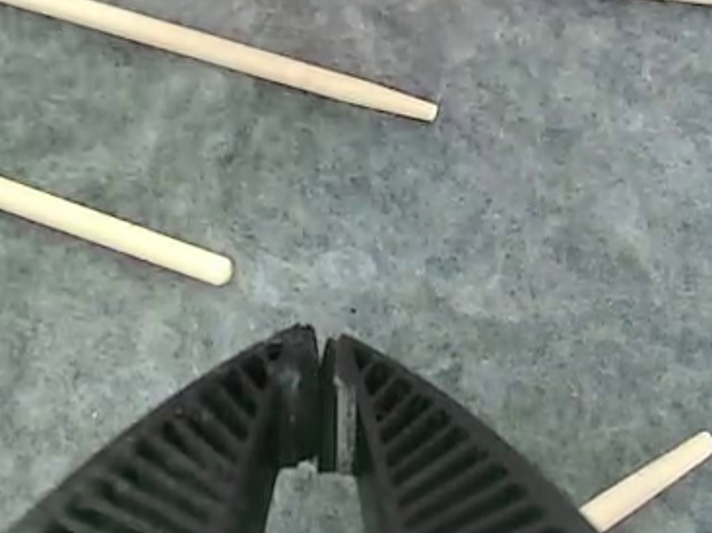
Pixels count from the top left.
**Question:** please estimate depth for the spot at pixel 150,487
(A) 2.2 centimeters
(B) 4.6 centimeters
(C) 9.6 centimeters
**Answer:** C

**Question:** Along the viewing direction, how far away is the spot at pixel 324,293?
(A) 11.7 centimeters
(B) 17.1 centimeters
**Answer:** B

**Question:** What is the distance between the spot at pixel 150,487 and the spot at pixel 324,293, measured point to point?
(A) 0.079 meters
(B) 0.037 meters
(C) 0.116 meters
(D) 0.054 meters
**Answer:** A

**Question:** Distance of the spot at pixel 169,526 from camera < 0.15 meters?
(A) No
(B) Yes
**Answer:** B

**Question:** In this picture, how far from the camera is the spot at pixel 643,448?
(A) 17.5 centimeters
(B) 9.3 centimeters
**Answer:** A

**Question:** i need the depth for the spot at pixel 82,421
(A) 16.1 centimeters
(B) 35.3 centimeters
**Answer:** A

